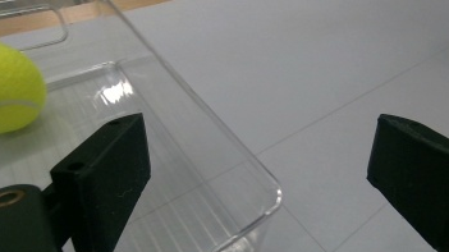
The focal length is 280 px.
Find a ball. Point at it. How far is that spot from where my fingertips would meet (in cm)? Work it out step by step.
Where the fingertips would meet: pixel (254, 141), depth ≈ 10.8 cm
Ball: pixel (0, 87), depth ≈ 18.5 cm
Ahead = object depth - fingertip depth = 18.5 - 10.8 = 7.7 cm
Right of the fingertips ≈ -16.6 cm
Down from the fingertips ≈ -4.0 cm
Straight-line distance = √(ahead² + right² + down²) = √(7.7² + (-16.6)² + (-4.0)²) = 18.7 cm
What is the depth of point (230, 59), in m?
0.317
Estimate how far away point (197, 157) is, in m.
0.217
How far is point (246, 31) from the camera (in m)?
0.361
